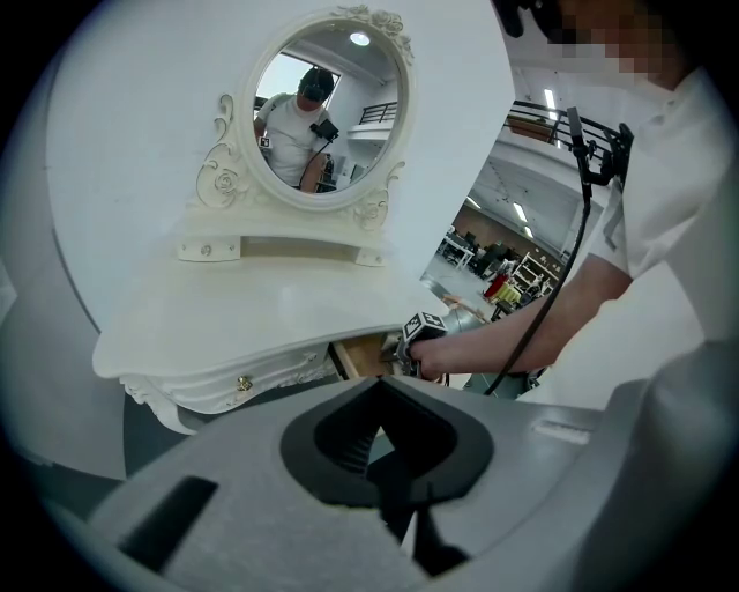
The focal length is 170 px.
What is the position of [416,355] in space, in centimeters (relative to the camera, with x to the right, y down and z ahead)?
(9.4, 13.5, 37.3)

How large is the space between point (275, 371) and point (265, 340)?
0.118 meters

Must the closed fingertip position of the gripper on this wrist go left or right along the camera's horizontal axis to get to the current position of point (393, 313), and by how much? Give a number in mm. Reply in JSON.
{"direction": "right", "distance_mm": 51}

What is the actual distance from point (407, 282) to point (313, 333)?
0.508 metres

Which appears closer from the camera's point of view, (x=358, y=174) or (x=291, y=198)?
(x=291, y=198)

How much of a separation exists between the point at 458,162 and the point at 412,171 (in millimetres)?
354

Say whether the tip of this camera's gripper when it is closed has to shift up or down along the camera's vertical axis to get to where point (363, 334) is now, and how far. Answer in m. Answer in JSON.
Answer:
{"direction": "down", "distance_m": 0.048}

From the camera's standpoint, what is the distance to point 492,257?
4425mm

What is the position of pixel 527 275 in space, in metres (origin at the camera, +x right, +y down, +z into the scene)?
(4.577, -0.589, 4.238)

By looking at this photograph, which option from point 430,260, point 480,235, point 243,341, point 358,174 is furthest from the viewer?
point 480,235

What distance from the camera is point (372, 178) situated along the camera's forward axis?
1.914 ft

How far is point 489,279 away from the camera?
4.741 m

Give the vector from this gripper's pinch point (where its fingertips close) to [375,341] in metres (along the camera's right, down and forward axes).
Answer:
(-0.002, 0.108, 0.484)

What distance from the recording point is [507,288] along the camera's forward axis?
3991 mm

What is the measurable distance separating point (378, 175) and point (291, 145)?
1.053 feet

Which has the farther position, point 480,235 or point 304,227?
point 480,235

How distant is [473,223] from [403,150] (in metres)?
5.411

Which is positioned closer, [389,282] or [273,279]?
[273,279]

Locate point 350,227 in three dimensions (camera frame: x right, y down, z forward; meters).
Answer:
(-0.096, -0.274, 0.670)

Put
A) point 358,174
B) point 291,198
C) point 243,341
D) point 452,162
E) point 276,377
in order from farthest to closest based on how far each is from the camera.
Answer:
point 452,162, point 358,174, point 291,198, point 276,377, point 243,341

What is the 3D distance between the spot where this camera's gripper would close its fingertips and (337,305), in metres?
0.368

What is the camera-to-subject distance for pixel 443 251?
17.650ft

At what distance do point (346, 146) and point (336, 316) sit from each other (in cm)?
60.6

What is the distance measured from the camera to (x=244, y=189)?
393 mm

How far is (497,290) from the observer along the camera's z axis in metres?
4.236

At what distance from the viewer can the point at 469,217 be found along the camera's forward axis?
15.728ft

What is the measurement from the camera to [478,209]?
4.575m
